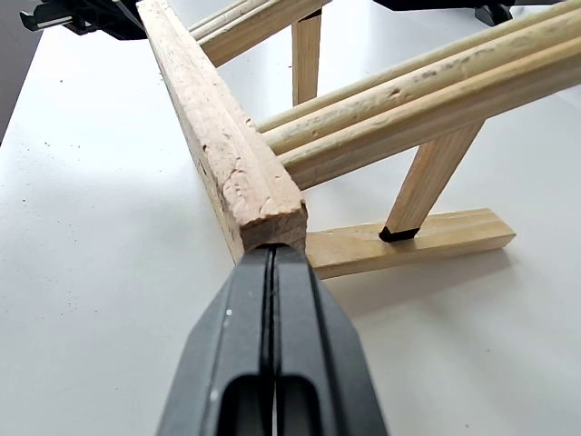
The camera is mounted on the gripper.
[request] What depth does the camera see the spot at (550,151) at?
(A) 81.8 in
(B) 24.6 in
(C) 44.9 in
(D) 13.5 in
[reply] (D) 13.5 in
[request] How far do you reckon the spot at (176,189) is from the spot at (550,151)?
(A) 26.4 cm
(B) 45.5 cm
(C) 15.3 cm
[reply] (B) 45.5 cm
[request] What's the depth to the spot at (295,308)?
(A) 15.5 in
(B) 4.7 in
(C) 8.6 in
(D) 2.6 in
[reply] (D) 2.6 in
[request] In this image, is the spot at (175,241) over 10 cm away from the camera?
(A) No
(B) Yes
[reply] (B) Yes
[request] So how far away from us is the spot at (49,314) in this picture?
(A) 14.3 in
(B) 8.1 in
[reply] (B) 8.1 in
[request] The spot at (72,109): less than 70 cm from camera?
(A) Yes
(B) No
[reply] (A) Yes
